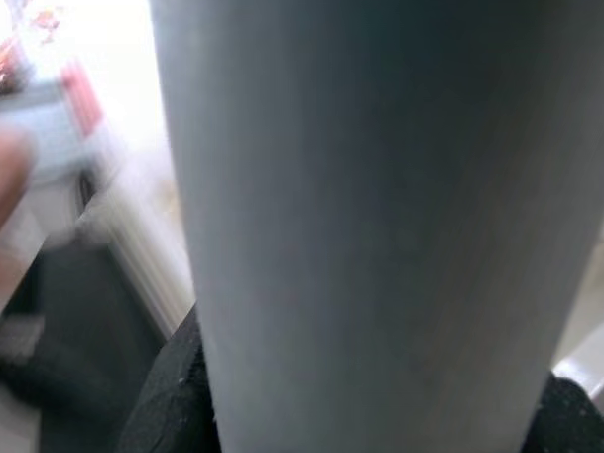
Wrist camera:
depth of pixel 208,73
approx. 0.047 metres
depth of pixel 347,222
approx. 0.047 metres
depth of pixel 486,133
approx. 0.042 metres
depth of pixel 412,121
approx. 0.042 metres
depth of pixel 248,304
approx. 0.057 metres
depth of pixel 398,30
approx. 0.039 metres
